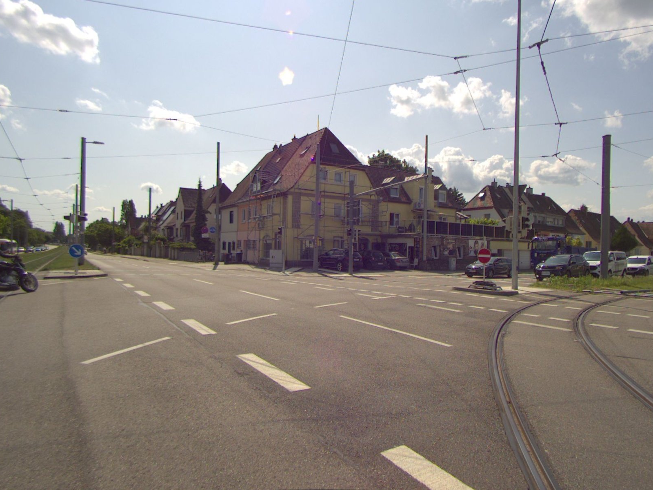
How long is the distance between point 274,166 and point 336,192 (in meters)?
8.32

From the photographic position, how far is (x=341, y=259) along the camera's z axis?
30.2 m

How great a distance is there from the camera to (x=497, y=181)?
5986cm

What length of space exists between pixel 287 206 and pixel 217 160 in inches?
330

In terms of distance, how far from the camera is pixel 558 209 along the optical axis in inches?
2643

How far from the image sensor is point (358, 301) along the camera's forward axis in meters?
10.4

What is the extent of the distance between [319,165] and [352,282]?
2050 cm

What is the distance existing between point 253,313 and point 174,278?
879 cm

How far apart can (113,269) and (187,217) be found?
145 feet

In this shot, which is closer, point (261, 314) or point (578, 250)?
point (261, 314)

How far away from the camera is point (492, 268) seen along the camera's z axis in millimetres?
28583

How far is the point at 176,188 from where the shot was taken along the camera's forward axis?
68.8 meters

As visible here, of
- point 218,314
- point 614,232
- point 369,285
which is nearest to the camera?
point 218,314

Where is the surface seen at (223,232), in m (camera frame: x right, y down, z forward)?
(-12.17, -1.45, 47.64)

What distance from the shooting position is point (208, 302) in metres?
9.20

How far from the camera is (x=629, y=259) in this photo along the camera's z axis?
110 ft

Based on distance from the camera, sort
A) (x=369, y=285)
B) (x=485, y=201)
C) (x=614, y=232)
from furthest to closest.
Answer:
1. (x=614, y=232)
2. (x=485, y=201)
3. (x=369, y=285)

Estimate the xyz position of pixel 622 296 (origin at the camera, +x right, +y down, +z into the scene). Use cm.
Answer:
(1063, 179, 1447)

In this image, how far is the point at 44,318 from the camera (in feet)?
23.3

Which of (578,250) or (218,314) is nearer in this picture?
(218,314)

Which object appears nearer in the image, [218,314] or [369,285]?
[218,314]

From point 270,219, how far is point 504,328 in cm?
3094

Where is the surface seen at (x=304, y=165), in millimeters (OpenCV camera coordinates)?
(-1914, -6714, 35184)
